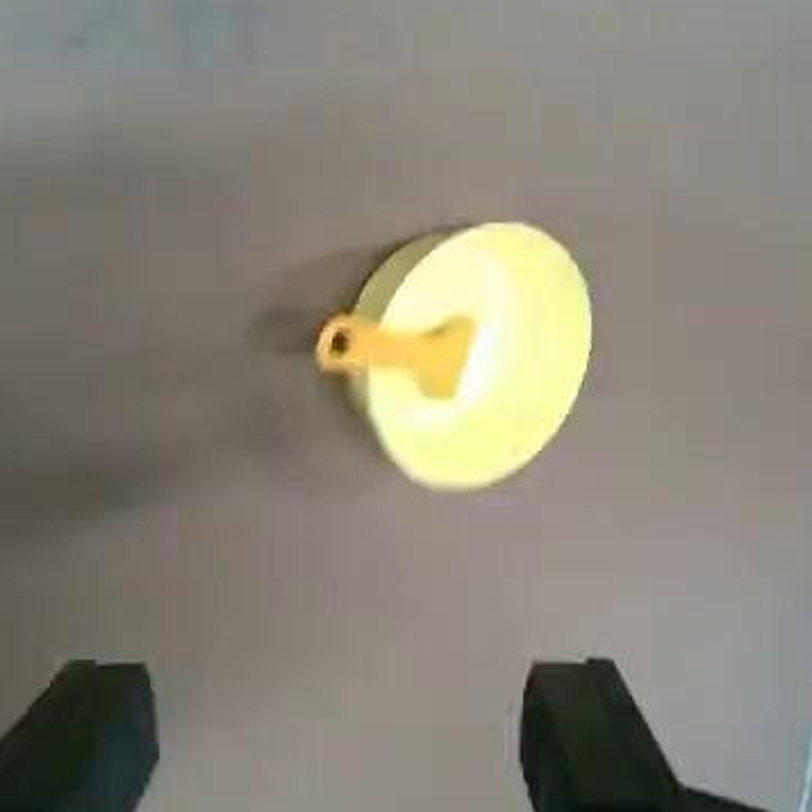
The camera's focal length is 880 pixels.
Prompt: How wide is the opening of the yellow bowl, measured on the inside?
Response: 11.2cm

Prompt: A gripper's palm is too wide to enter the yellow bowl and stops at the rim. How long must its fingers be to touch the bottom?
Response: 4.3cm

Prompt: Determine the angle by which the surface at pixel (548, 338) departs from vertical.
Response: 18°

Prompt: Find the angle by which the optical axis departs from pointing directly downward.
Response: 37°

